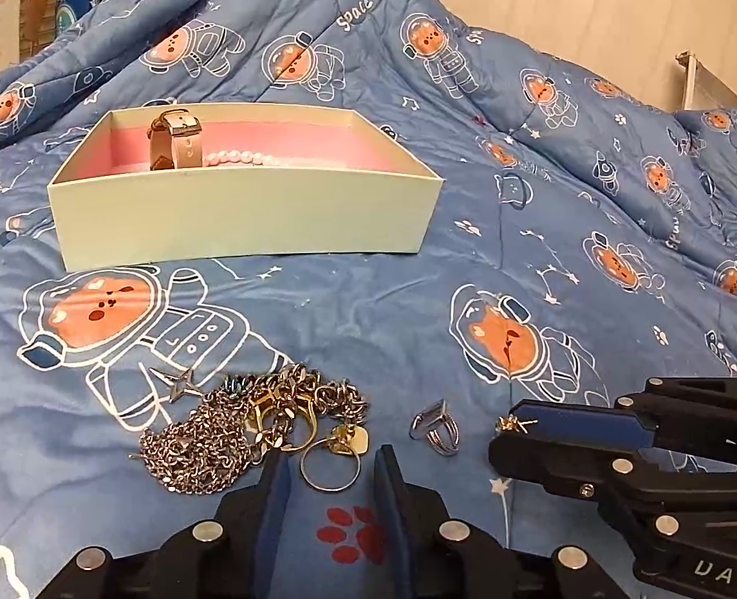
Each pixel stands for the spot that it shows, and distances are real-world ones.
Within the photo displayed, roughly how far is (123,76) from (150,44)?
0.08 metres

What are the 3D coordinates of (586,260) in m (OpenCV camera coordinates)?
(0.200, -0.041, 0.323)

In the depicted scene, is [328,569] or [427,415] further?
[427,415]

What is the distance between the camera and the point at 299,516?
0.10 meters

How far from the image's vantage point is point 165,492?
9.2cm

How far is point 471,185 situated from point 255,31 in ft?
0.99

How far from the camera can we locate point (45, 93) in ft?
0.84

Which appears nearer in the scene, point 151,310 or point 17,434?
point 17,434

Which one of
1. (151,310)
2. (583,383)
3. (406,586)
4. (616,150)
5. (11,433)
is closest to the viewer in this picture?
(406,586)

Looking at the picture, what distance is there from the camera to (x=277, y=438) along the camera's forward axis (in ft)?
0.39

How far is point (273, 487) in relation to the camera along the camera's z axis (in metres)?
0.09

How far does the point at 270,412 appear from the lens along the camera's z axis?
0.13 metres

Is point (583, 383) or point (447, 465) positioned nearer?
point (447, 465)

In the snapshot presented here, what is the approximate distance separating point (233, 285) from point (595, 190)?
56.7 centimetres

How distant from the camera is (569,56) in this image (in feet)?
3.46

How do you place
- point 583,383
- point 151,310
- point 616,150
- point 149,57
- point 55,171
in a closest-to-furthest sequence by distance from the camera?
point 151,310
point 583,383
point 55,171
point 149,57
point 616,150

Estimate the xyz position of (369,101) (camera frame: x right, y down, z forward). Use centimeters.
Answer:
(0.6, -25.2, 45.7)

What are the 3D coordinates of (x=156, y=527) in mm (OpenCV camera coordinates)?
(-57, 60, 83)

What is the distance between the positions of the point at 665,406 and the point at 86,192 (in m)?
0.26

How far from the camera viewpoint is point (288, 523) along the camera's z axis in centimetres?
9.6

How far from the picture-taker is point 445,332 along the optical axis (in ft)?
0.62

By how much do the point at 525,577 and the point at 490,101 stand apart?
58.1 centimetres

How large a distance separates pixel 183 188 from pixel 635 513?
204 mm
